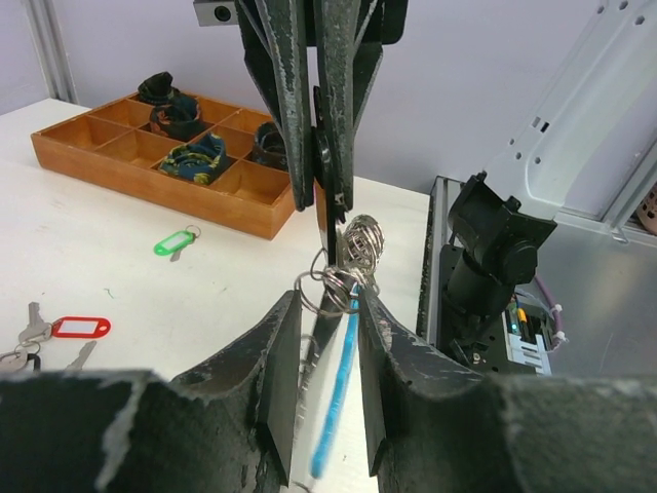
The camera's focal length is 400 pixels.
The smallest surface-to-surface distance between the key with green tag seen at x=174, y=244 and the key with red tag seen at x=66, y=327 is 10.0 centimetres.
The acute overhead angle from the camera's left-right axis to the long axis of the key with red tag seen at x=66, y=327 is 7 degrees.
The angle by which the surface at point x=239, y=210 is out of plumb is 0 degrees.
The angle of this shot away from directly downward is 52 degrees.
